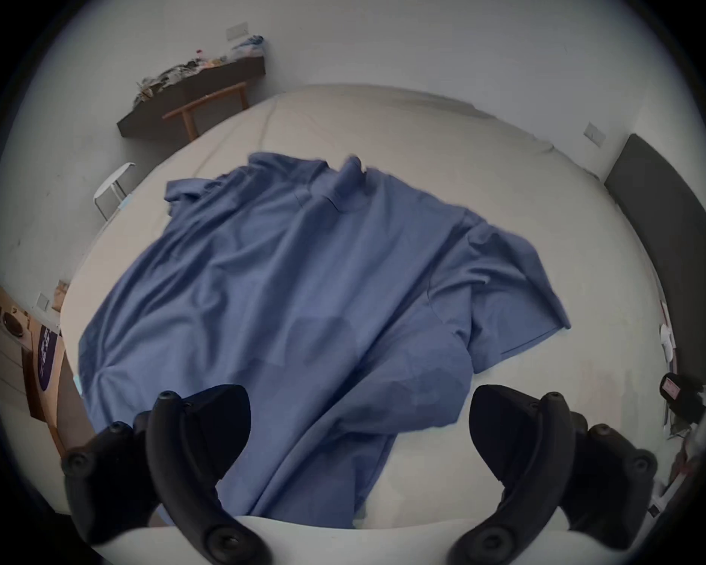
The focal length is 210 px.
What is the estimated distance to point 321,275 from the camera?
0.559 feet

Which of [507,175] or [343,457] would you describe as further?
[507,175]

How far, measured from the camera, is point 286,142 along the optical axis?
271 millimetres

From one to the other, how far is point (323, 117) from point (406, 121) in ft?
0.536

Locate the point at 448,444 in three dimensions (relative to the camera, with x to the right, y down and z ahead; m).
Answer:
(0.065, 0.112, 0.110)

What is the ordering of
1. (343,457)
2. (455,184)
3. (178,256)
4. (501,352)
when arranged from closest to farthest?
(343,457) < (501,352) < (178,256) < (455,184)

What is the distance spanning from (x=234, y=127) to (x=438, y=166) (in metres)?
0.399

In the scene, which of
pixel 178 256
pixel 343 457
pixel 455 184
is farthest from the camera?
pixel 455 184

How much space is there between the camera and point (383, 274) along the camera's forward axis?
16.9cm

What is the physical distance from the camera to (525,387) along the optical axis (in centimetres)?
12.3

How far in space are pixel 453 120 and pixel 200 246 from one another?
0.562 m

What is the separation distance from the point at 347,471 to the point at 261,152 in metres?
0.347

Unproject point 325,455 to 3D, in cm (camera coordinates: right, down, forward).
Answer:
(-1.9, 11.4, 11.0)

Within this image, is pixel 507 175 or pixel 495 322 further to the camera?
pixel 507 175

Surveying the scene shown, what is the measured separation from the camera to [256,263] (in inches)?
6.93

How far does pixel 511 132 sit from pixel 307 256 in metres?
0.719

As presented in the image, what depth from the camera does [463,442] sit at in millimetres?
110

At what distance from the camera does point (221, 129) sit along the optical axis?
0.319 m

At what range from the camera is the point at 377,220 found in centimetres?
19.4

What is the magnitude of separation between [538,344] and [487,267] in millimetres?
88

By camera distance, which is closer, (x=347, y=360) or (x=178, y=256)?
(x=347, y=360)

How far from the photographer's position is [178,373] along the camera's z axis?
124 millimetres

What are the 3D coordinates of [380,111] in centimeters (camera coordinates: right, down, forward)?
(5.8, -36.9, 36.2)
